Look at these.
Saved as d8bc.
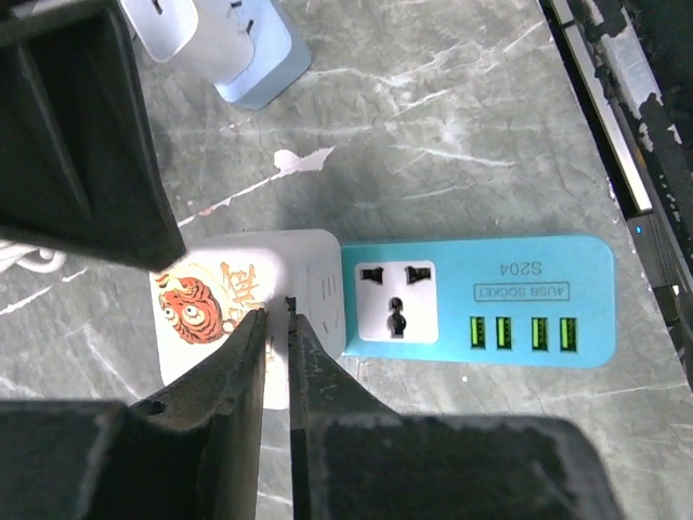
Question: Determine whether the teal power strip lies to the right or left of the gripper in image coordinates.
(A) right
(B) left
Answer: A

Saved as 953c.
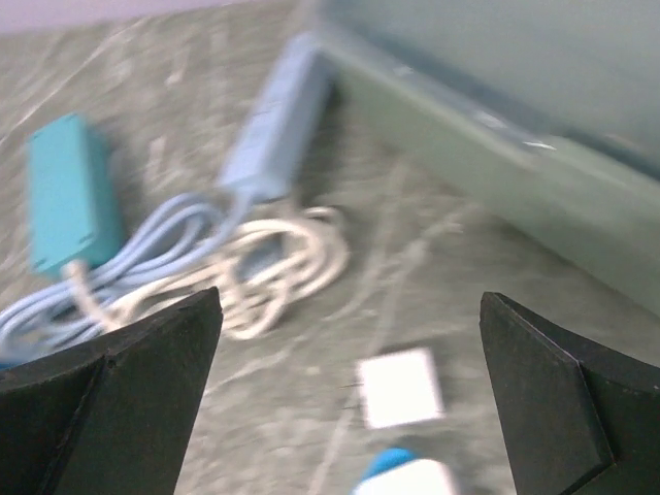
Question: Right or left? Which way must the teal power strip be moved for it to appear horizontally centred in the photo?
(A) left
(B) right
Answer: B

